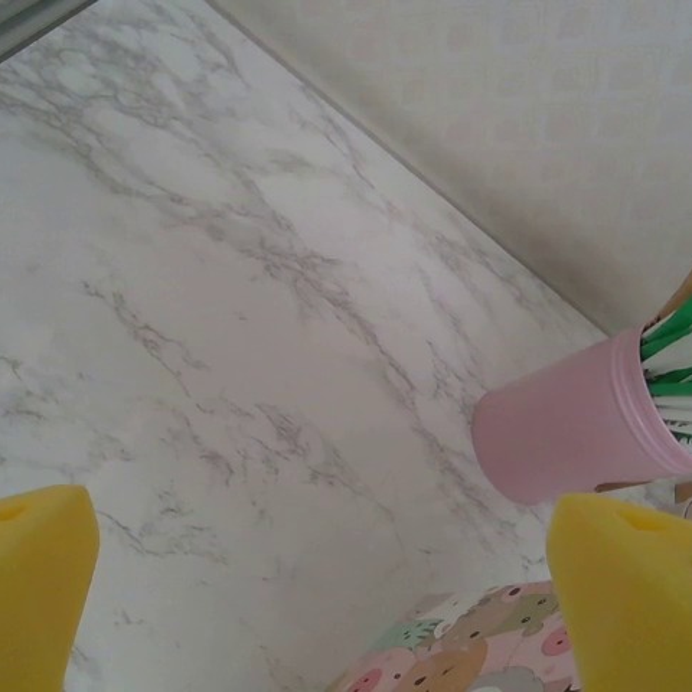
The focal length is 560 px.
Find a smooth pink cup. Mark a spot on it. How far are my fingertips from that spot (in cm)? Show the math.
Where the fingertips would meet: pixel (323, 520), depth ≈ 9.5 cm
Smooth pink cup: pixel (577, 426), depth ≈ 40.6 cm
Ahead = object depth − fingertip depth = 40.6 − 9.5 = 31.1 cm
Right of the fingertips ≈ 18.7 cm
Down from the fingertips ≈ 2.9 cm
Straight-line distance = √(ahead² + right² + down²) = √(31.1² + 18.7² + 2.9²) = 36.4 cm
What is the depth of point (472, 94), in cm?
54.1
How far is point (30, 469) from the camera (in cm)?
30.7
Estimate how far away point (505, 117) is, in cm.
54.5
